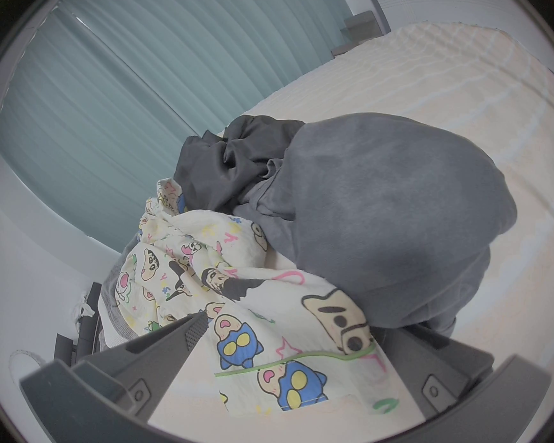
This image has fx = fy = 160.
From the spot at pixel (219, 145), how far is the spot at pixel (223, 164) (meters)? 0.044
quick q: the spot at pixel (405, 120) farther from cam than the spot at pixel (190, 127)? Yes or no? No
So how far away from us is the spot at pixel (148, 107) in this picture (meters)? 0.878
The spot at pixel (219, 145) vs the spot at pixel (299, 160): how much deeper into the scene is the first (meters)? 0.110
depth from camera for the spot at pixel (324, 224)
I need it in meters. 0.077
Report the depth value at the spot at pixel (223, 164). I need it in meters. 0.183
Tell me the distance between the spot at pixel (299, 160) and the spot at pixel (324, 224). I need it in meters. 0.043
